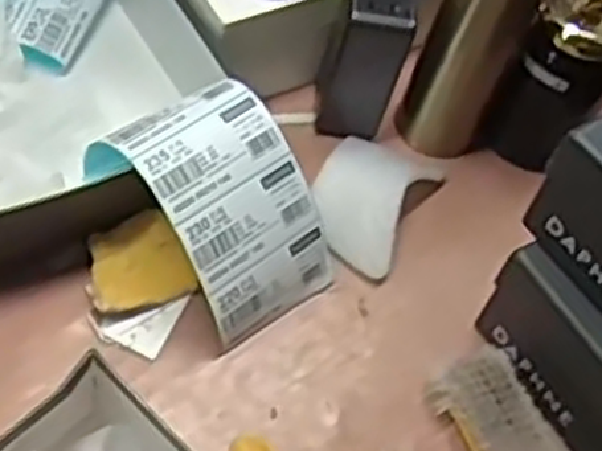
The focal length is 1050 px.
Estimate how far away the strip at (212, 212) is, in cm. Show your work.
Opposite edges: (157, 112), (284, 313)
Physical size: about 16.0 cm
Apparent size = sqrt((284 - 157)^2 + (313 - 112)^2) = 238 px
Distance = focal length * physical size / apparent size = 1050 * 16.0 / 238 = 70.6 cm
